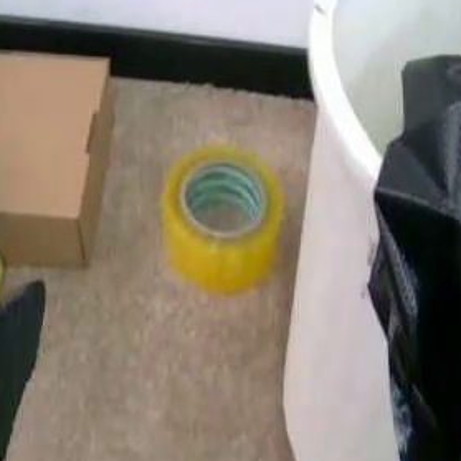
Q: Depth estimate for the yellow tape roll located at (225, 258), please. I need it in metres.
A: It's about 0.516 metres away.
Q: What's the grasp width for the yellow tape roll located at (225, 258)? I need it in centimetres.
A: Something like 11.6 centimetres.
